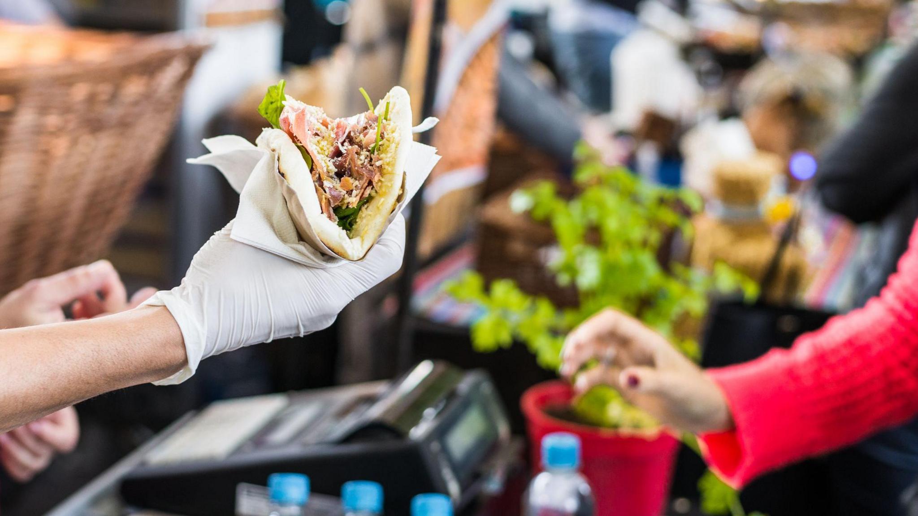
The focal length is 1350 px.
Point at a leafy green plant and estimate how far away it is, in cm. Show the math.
Position in the image: (600, 265)
Endpoints: (457, 298), (691, 232)
Span in pixels = √((691 − 457)² + (298 − 232)²) = 243 px
Actual span ≈ 29.2 cm
Distance = focal length × actual span / span in pixels = 1350 × 29.2 / 243 = 162.2 cm
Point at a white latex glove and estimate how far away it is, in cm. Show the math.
Position in the image: (265, 294)
Endpoints: (144, 303), (401, 259)
Span in pixels = √((401 − 144)² + (303 − 259)²) = 261 px
Actual span ≈ 18.8 cm
Distance = focal length × actual span / span in pixels = 1350 × 18.8 / 261 = 97.2 cm
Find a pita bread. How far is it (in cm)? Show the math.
Position in the image: (382, 187)
Endpoints: (297, 230), (411, 119)
Span in pixels = √((411 − 297)² + (230 − 119)²) = 159 px
Actual span ≈ 11.4 cm
Distance = focal length × actual span / span in pixels = 1350 × 11.4 / 159 = 96.8 cm
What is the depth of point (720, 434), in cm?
149.8
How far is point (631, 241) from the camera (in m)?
1.632
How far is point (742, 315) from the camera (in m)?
1.783
